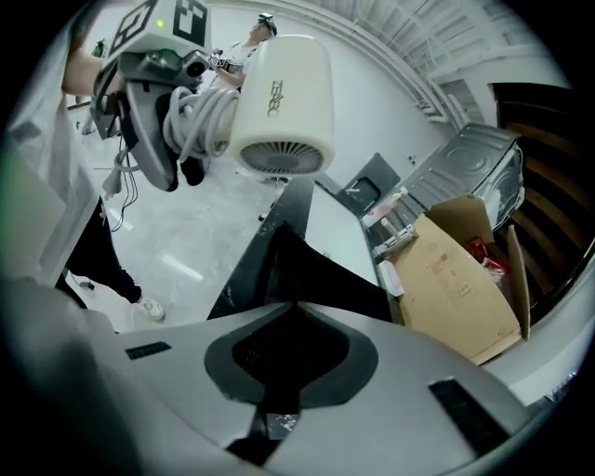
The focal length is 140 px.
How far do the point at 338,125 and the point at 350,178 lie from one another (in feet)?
2.828

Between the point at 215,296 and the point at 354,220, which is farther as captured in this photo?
the point at 215,296

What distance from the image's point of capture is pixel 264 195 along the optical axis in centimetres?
187.9

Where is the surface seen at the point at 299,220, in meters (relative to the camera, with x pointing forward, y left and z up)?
(0.313, -0.005, 0.029)

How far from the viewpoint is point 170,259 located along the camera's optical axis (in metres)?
0.752

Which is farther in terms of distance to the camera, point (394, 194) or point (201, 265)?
point (201, 265)

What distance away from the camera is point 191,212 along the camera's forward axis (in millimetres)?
1064

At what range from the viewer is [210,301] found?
30.44 inches

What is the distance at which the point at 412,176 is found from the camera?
198.5cm

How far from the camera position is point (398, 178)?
2.008 metres

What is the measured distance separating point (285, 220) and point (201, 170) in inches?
7.02

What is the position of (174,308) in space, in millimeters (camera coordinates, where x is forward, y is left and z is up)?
(612, 726, -440)

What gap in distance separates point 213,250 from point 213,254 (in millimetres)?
33

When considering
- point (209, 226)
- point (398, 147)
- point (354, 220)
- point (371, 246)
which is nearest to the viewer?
point (371, 246)

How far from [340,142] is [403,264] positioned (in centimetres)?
211.1

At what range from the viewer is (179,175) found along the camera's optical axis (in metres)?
1.183

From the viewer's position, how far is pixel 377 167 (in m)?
1.971

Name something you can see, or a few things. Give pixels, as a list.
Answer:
- cloth bag [317,270]
